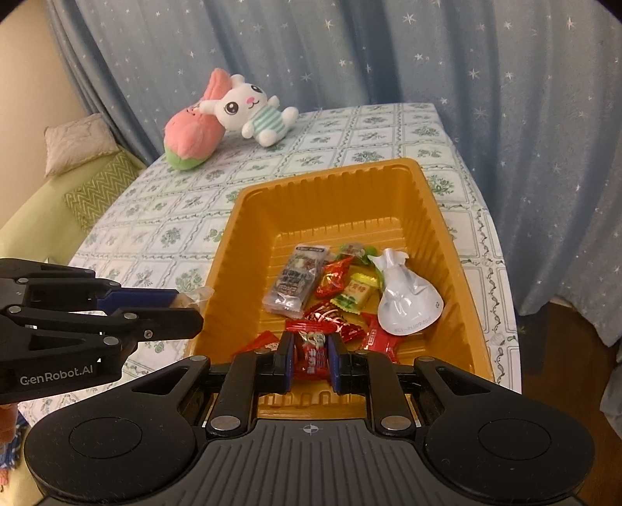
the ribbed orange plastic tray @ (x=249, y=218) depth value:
33.3 centimeters
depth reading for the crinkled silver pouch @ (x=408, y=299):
21.2 centimeters
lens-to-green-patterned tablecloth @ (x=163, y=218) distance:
49.4 centimeters
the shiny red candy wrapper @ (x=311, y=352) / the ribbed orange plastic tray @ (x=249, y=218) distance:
23.6 centimeters
